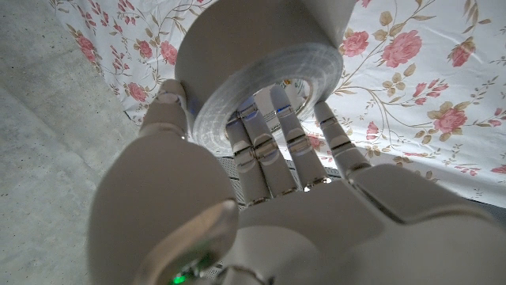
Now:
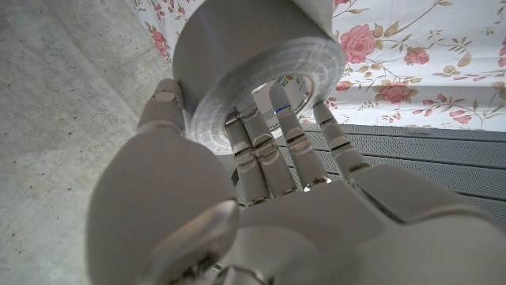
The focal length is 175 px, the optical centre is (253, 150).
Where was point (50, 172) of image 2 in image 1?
out of view
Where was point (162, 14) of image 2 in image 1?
[92, 24]
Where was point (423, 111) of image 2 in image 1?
[328, 158]
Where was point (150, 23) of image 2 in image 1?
[75, 27]
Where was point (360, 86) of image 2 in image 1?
hidden
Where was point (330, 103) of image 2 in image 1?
hidden
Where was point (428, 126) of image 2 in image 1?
[332, 168]
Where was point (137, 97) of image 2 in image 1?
[50, 106]
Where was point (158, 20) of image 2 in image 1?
[86, 27]
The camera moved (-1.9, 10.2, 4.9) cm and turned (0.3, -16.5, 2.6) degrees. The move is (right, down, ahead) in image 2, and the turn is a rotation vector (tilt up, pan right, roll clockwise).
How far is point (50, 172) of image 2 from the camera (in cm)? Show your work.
Match in image 1: out of view, so can't triangulate
Depth by eye ≈ 58.6 cm
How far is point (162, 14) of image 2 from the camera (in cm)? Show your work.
Match in image 1: (92, 24)
Lens distortion: small, but non-square pixels can throw off triangulation
Depth by eye ≈ 61.3 cm
